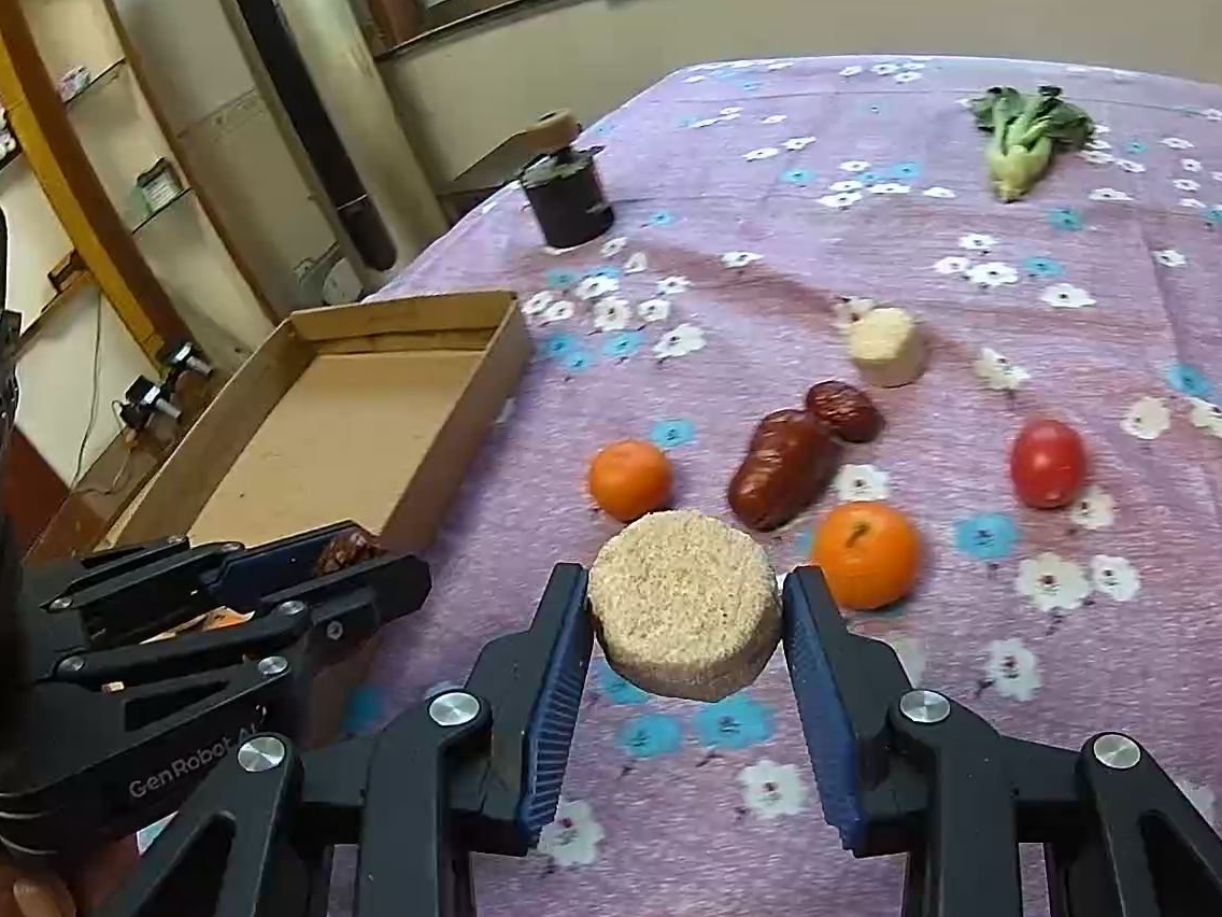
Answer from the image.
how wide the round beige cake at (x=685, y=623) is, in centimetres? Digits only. 3.2
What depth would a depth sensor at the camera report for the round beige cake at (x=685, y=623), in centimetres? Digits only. 10.4
